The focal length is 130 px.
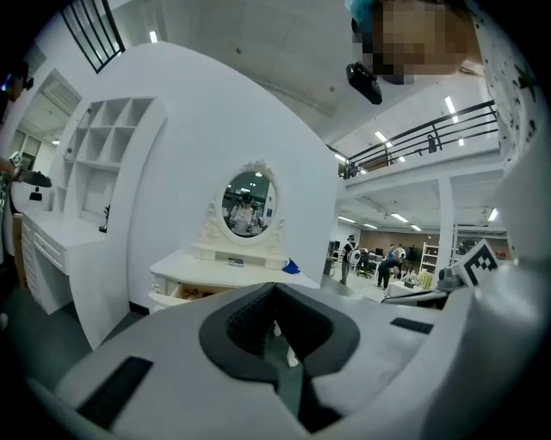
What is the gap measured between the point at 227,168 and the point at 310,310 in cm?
114.0

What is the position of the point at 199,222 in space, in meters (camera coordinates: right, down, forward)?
(-0.594, 0.012, 0.940)

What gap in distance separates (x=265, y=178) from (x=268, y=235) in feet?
1.66

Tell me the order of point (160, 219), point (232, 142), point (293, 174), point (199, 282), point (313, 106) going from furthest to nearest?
1. point (313, 106)
2. point (293, 174)
3. point (232, 142)
4. point (160, 219)
5. point (199, 282)

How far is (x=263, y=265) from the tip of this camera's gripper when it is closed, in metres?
0.94

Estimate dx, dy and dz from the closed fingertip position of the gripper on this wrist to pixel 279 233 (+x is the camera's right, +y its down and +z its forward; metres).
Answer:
(0.030, 0.057, 1.008)

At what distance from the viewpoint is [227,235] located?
0.98 meters

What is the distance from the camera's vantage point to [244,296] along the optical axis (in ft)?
0.27

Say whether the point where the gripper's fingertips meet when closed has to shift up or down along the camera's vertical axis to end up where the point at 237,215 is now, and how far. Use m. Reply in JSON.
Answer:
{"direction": "up", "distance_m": 0.097}

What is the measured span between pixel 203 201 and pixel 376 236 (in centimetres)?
773.4

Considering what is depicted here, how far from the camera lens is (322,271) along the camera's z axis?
132.6cm

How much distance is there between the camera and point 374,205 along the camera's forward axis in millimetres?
3721

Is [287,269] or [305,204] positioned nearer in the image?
[287,269]

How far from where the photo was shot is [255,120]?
107.9 centimetres

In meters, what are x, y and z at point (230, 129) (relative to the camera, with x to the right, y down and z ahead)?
(-0.405, -0.832, 1.006)

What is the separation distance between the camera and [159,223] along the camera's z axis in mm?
840

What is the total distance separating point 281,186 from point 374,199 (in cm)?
380.1

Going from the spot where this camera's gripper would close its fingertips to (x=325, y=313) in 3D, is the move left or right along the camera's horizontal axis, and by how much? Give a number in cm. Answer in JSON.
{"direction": "right", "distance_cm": 2.0}

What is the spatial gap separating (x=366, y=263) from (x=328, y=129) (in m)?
6.04

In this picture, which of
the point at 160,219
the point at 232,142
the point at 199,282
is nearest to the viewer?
the point at 199,282

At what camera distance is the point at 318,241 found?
130.1 cm

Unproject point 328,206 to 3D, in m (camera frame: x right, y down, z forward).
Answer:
(0.587, -0.154, 1.365)

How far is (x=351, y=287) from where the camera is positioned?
332.6 centimetres

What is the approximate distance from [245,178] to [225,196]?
0.743 feet

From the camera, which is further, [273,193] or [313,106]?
[313,106]

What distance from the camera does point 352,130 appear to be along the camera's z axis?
4173 mm

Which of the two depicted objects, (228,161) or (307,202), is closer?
(228,161)
